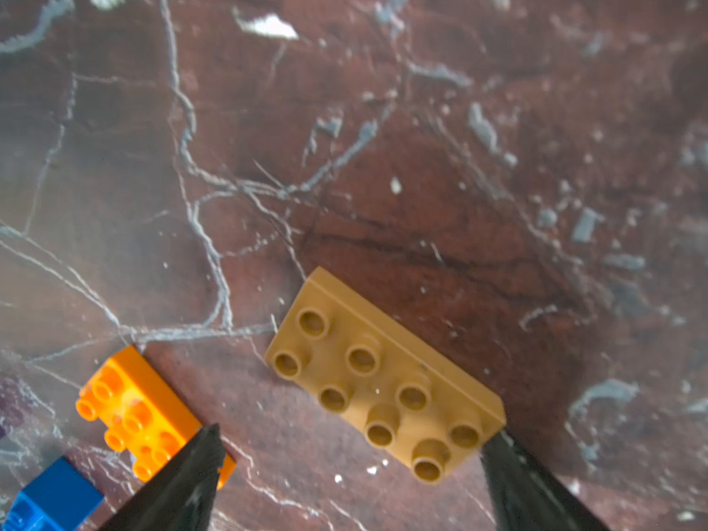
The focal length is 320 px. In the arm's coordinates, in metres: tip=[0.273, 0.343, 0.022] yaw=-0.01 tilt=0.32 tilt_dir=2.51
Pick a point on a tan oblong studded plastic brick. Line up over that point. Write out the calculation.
Tan oblong studded plastic brick: at (387, 390)
Spot straight below the gripper: (353, 438)
Gap right in the image ≈ 0.010 m
Gap up in the image ≈ 0.018 m
Image right, in the arm's axes = (cos(yaw), sin(yaw)) = (cos(-0.01), sin(-0.01)) = (1.000, -0.010)
Image up, in the arm's axes = (-sin(yaw), cos(yaw)) = (0.010, 1.000)
Move = gap right * image right + gap up * image up = 0.010 * (1.000, -0.010) + 0.018 * (0.010, 1.000) = (0.010, 0.018) m
Goal = tip + move = (0.273, 0.343) + (0.010, 0.018) = (0.283, 0.361) m
Length of the move = sqrt(0.010^2 + 0.018^2) = 0.021 m
Lined up to begin with (within 0.02 m)? 0.021 >= 0.02, so no
